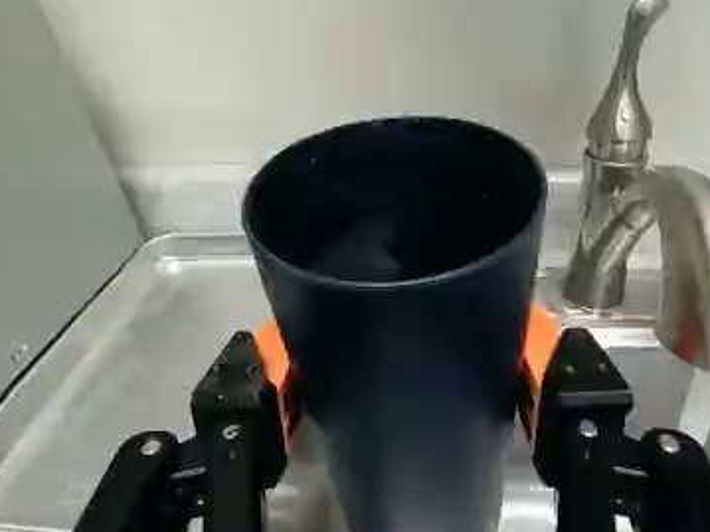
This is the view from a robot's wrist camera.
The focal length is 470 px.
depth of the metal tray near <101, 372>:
467mm.
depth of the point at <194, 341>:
484mm.
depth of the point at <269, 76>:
483mm.
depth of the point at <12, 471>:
398mm.
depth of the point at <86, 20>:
487mm.
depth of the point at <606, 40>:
392mm.
